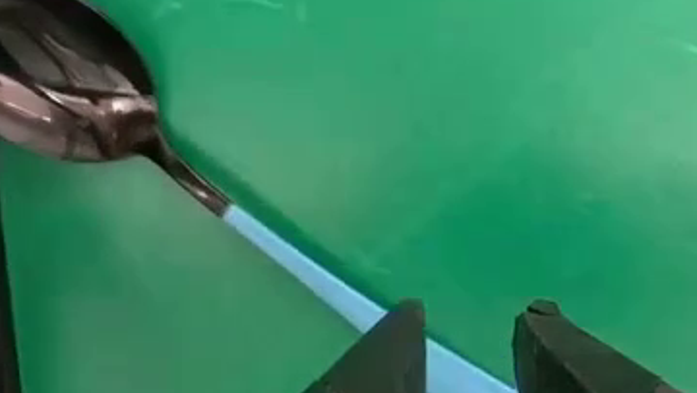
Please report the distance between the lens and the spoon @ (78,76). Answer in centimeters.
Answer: Depth: 16.4 centimeters.
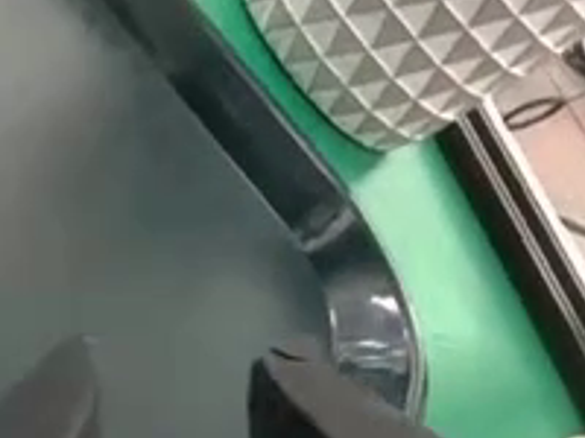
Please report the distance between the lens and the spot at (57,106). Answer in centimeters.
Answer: Depth: 28.0 centimeters.
